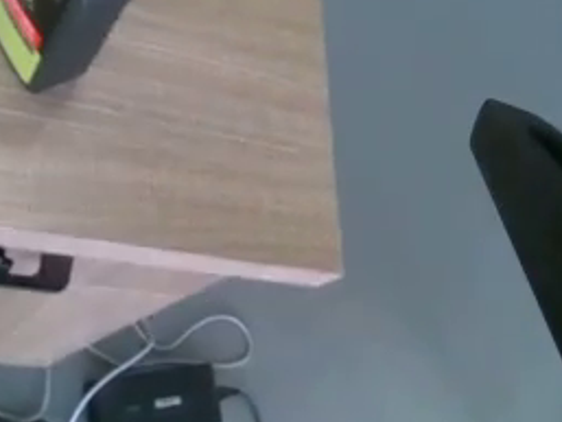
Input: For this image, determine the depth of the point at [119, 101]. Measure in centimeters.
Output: Maybe 38.3 cm.
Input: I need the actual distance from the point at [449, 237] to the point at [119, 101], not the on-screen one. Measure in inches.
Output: 49.0 in or so.
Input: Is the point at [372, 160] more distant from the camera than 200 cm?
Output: No.
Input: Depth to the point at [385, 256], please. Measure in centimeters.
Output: It's about 144.5 cm away.
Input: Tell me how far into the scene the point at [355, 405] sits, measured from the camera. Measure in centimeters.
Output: Roughly 129.6 cm.
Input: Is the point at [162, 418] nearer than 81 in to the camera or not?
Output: Yes.
